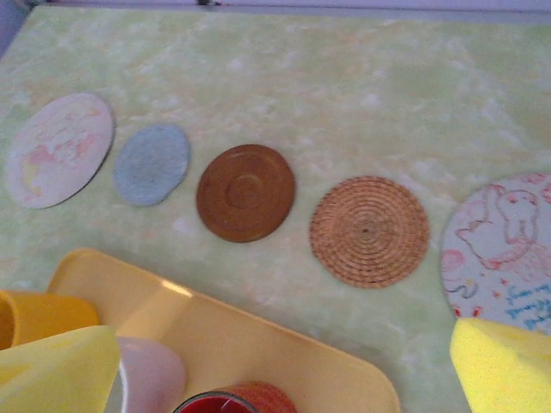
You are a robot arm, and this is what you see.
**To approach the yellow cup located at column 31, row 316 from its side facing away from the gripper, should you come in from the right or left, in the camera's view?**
left

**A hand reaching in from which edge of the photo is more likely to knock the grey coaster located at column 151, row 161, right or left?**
left

